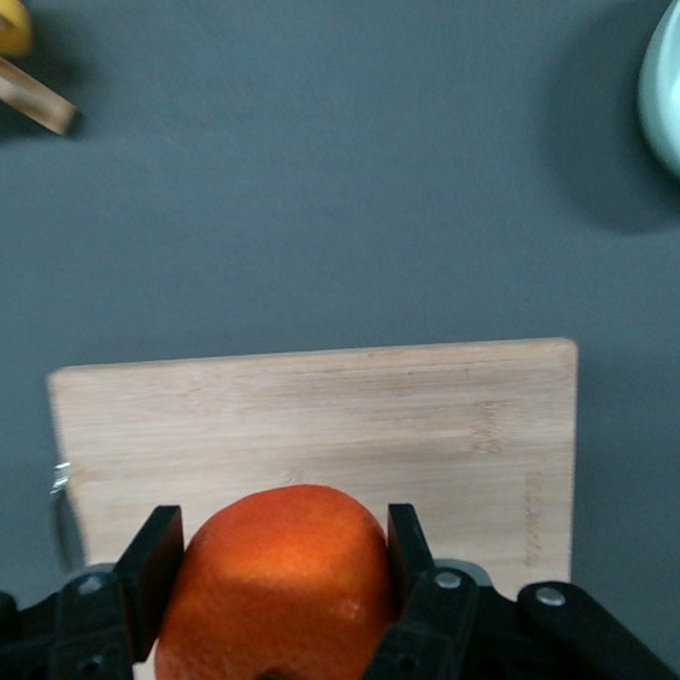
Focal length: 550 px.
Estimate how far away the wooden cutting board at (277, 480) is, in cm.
35.9
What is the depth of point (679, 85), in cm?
30.8
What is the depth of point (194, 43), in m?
0.32
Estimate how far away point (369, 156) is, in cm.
33.1
